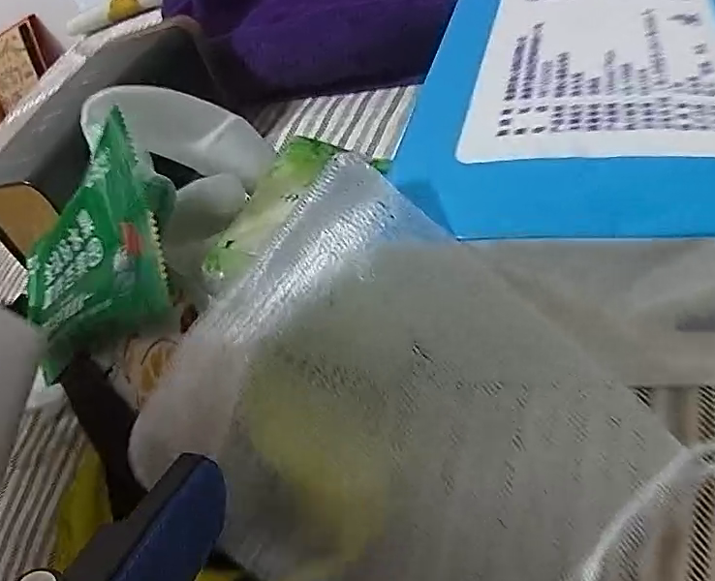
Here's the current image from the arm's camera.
the spot at (275, 314) camera range: 12.3 cm
lens-to-spot at (45, 398) distance: 22.3 cm
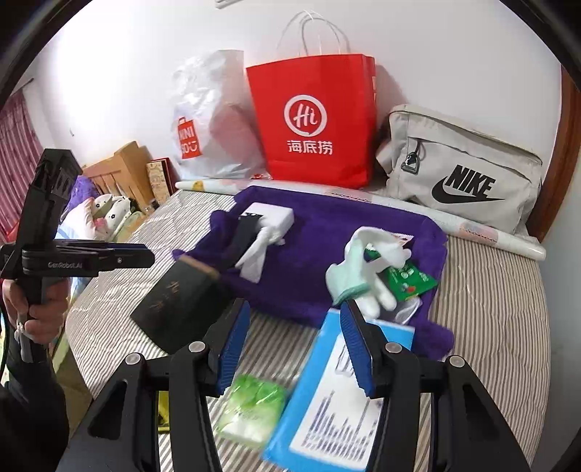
the spot at (185, 357) camera range: 6.8 cm
lens-to-spot at (348, 209) distance: 36.4 cm
